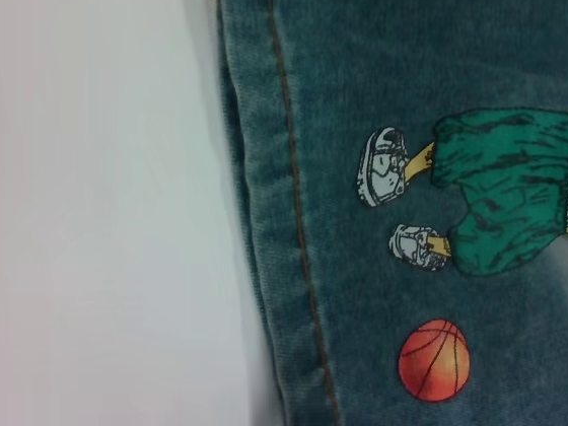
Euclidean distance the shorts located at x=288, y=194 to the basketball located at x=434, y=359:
0.076 m
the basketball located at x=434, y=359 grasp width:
0.027 m
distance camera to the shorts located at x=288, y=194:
0.184 m
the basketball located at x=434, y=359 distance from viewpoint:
0.204 m
